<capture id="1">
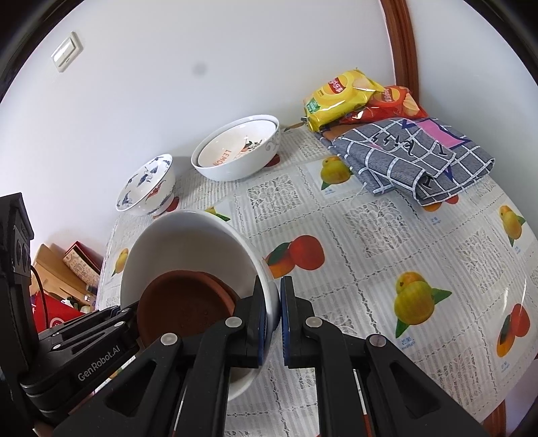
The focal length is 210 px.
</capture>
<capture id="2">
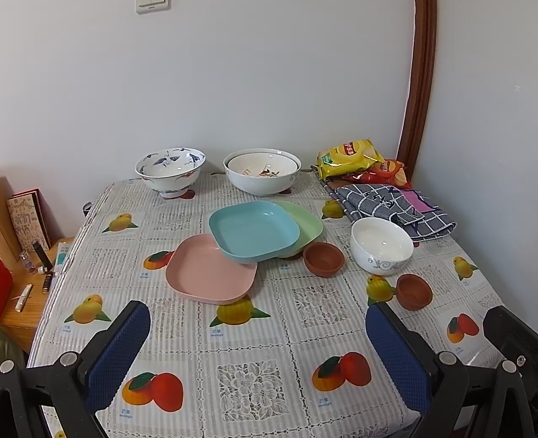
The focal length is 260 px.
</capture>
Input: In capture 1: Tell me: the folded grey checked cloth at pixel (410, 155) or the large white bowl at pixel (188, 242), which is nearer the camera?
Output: large white bowl
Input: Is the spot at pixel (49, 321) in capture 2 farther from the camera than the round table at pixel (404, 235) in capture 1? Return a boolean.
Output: true
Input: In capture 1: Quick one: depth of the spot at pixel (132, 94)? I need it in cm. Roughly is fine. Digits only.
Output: 33
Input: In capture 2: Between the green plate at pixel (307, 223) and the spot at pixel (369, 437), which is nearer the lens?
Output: spot at pixel (369, 437)
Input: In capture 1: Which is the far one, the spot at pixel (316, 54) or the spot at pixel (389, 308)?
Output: spot at pixel (316, 54)
